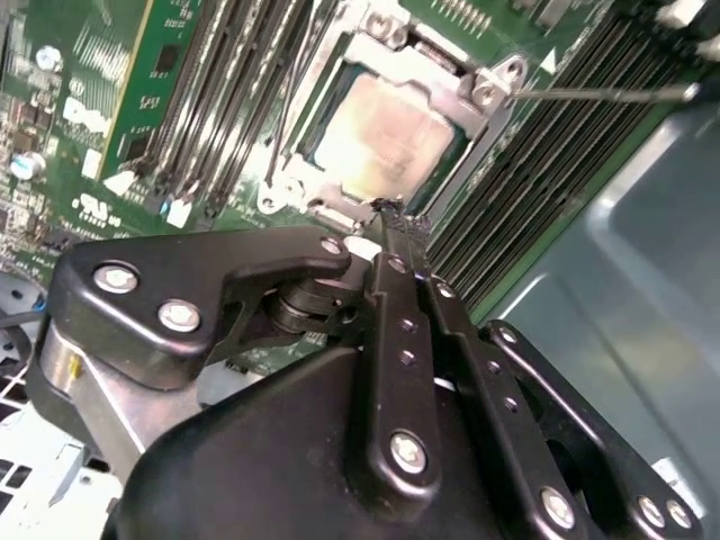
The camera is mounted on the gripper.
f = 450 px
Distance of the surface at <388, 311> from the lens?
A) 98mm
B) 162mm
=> A
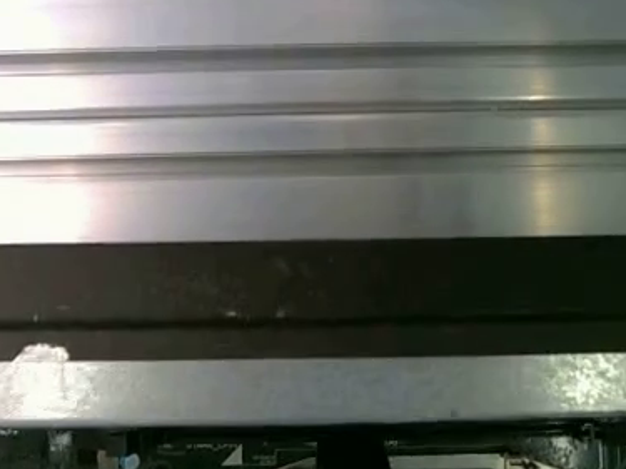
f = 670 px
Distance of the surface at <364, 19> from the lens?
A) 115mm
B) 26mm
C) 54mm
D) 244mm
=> D
